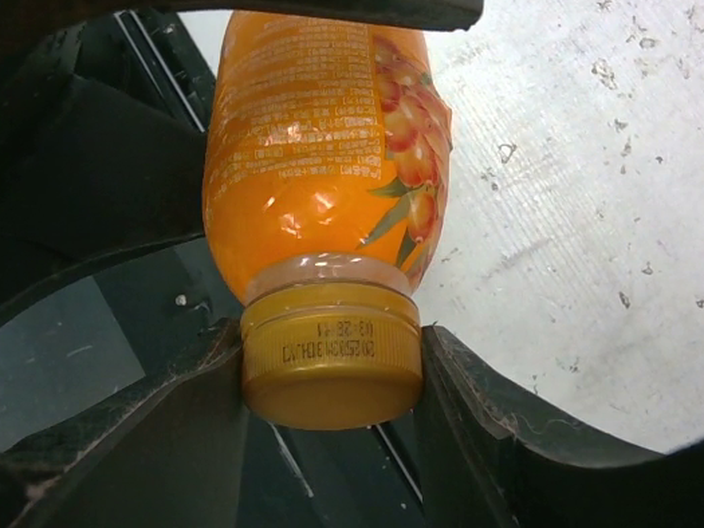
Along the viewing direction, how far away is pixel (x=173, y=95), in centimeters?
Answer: About 44.6 cm
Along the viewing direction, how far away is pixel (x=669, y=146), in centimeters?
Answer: About 37.0 cm
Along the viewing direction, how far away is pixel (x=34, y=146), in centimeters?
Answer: About 15.8 cm
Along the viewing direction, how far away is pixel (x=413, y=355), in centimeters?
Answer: About 11.9 cm
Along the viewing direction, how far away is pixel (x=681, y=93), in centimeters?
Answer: About 36.9 cm
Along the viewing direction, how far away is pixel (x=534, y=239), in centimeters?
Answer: About 38.6 cm
